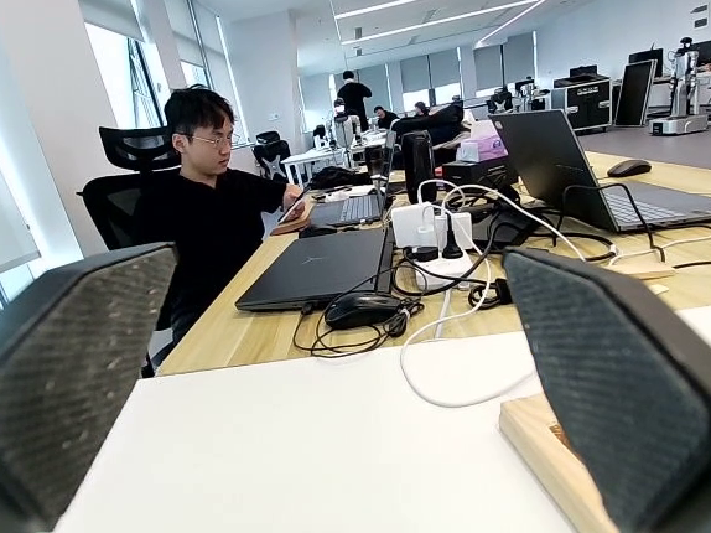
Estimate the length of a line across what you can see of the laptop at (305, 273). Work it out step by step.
Actual span ≈ 26.6 cm
Opposite edges: (254, 282), (391, 259)
Span in the image = √((391 - 254)² + (282 - 259)²) = 139 px
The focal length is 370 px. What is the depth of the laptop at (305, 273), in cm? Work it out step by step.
Distance from the camera = focal length · actual span / span in the image = 370 · 26.6 / 139 = 70.8 cm
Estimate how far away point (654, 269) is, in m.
0.515
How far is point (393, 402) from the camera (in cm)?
36.9
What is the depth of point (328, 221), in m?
1.135
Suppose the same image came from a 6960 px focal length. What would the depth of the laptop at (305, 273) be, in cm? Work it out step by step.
Distance from the camera = focal length · actual span / span in the image = 6960 · 26.6 / 139 = 1331.9 cm
